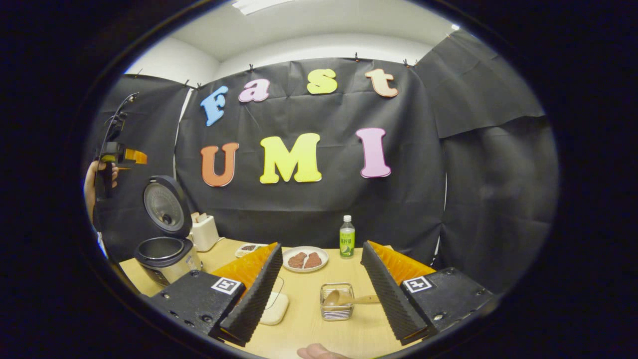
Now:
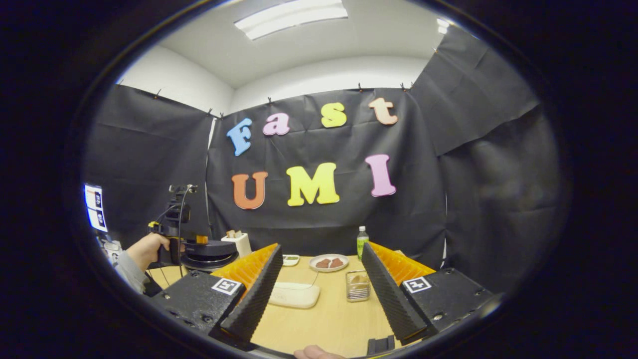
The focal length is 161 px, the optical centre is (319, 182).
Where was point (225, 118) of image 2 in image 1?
[201, 88]
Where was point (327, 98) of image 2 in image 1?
[316, 64]
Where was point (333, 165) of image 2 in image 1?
[316, 137]
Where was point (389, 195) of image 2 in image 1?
[381, 177]
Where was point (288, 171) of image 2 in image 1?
[262, 142]
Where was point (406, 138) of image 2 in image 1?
[406, 114]
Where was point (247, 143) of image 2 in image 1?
[220, 112]
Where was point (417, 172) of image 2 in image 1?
[417, 153]
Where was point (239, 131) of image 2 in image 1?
[213, 100]
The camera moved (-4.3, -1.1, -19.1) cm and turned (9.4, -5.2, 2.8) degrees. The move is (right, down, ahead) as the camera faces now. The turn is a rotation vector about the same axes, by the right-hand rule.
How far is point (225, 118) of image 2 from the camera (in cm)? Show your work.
In image 1: (201, 88)
Lens distortion: too large to triangulate
Estimated depth ≈ 129.5 cm
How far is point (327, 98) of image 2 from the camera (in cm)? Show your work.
In image 1: (316, 64)
Lens distortion: too large to triangulate
Estimated depth ≈ 123.6 cm
